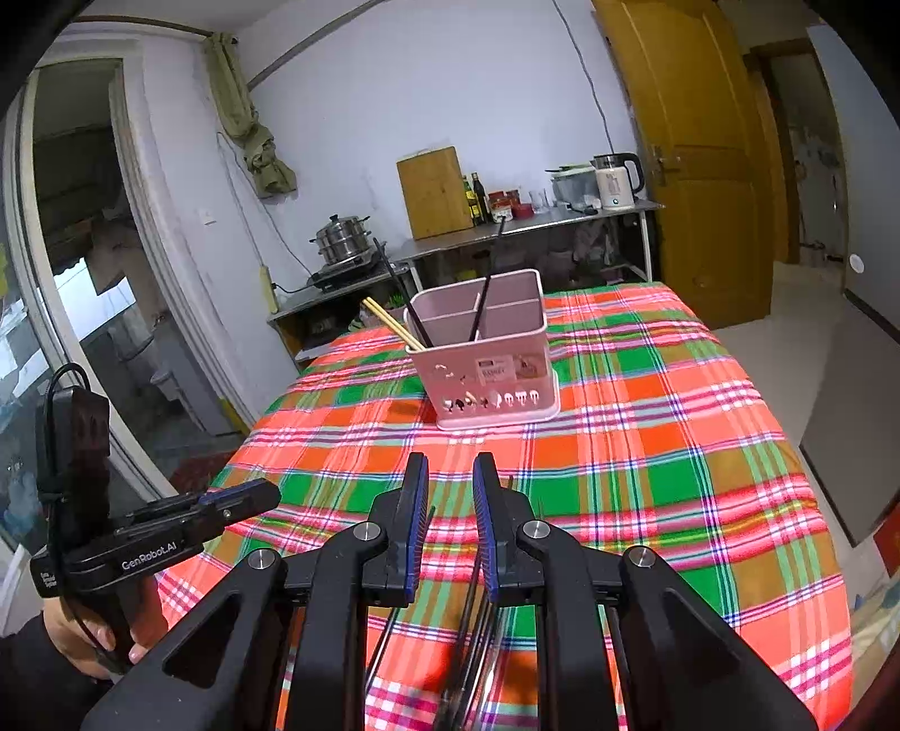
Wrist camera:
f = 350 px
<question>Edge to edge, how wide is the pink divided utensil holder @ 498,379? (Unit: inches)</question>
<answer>The pink divided utensil holder @ 498,379 measures 5.5 inches across.</answer>
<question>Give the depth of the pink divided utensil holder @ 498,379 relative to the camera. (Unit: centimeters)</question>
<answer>In this image, the depth of the pink divided utensil holder @ 498,379 is roughly 36.0 centimeters.</answer>
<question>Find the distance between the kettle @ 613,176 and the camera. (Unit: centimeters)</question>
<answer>From the lens, the kettle @ 613,176 is about 108.9 centimeters away.</answer>
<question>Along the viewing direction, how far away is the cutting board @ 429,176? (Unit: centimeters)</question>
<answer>Along the camera's viewing axis, the cutting board @ 429,176 is 153.0 centimeters out.</answer>
